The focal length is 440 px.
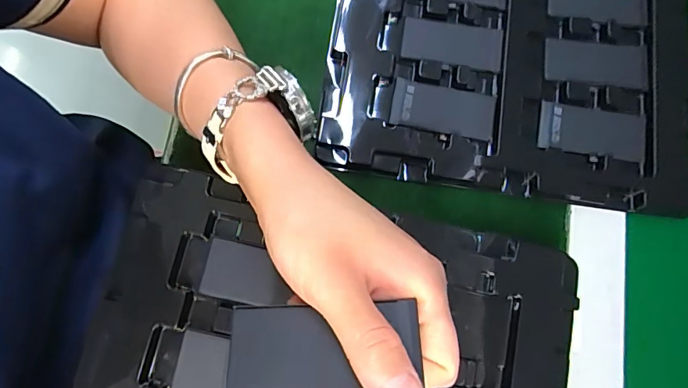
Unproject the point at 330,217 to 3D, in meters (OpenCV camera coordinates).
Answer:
(-0.006, 0.010, 0.188)

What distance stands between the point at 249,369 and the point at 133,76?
0.217m

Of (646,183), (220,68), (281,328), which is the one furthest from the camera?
(646,183)

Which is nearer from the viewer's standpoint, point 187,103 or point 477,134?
point 187,103

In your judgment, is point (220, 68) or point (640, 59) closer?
point (220, 68)

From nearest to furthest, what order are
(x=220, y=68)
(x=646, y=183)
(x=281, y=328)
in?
(x=281, y=328) < (x=220, y=68) < (x=646, y=183)

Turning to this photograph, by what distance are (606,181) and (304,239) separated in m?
0.245

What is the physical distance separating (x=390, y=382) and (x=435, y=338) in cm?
3.4

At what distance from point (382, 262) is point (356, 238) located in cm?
1.5

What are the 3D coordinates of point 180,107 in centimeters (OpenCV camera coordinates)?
(-9.8, -5.2, 26.7)

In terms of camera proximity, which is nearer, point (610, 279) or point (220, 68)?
point (220, 68)

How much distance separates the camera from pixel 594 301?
313mm

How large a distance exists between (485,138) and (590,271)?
121mm

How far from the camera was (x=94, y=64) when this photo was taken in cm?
35.8

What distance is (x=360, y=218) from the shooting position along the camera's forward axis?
0.192m

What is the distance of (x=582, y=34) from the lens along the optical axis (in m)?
0.343

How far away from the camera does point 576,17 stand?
0.342 metres

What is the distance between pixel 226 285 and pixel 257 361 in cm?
9.7

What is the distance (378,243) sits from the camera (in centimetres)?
18.7

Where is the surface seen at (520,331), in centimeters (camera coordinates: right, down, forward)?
(10.4, 8.1, 26.2)

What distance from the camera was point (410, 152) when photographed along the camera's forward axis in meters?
0.320

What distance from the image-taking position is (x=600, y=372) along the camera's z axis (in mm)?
303

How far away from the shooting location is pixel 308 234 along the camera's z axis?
0.181 metres
